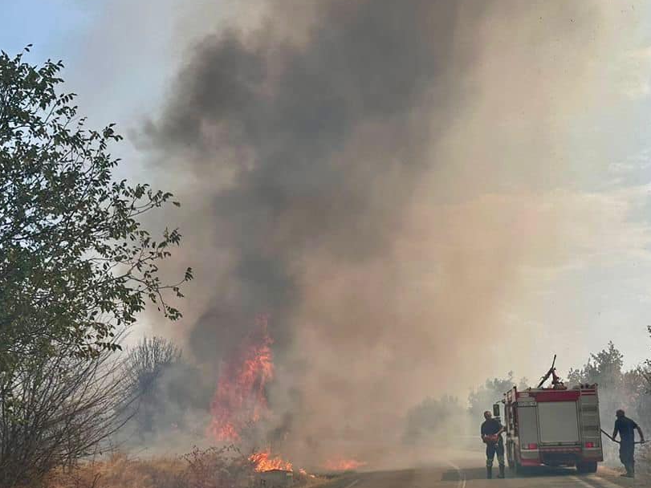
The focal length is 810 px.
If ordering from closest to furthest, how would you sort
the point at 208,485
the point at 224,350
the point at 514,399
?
the point at 208,485 → the point at 514,399 → the point at 224,350

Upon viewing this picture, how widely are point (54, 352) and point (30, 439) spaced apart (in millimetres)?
3219

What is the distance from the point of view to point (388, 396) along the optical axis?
4731 centimetres

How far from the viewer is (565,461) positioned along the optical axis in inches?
903

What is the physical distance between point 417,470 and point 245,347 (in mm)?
10852

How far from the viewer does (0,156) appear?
1061 cm

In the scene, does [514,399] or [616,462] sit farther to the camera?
[616,462]

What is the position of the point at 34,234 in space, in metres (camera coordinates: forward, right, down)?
(10.95, -3.84, -0.09)

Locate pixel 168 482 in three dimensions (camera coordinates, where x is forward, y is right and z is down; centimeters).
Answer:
(2087, -409, 627)

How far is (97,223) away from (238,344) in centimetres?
2418

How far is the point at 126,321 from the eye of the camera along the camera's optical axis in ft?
37.4

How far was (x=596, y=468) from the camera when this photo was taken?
955 inches

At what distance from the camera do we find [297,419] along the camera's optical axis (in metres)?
36.7

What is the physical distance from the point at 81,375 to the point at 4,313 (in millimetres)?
4186

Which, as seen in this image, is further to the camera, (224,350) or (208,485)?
(224,350)

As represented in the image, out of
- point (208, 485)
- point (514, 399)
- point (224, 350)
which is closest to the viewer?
point (208, 485)

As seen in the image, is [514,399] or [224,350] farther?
[224,350]

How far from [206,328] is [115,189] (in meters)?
24.6

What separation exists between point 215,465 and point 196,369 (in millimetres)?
12896

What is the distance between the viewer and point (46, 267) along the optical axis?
10.7m

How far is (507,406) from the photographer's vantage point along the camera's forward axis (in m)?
25.7

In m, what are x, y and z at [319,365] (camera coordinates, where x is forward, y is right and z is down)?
(39.09, -0.25, 5.99)

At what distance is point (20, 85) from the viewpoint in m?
10.8
